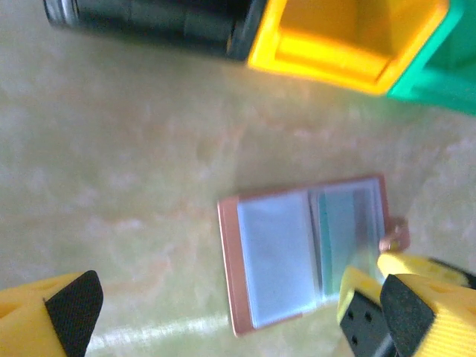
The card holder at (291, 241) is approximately 9.8 cm in width.
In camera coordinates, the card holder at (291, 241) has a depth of 22.9 cm.
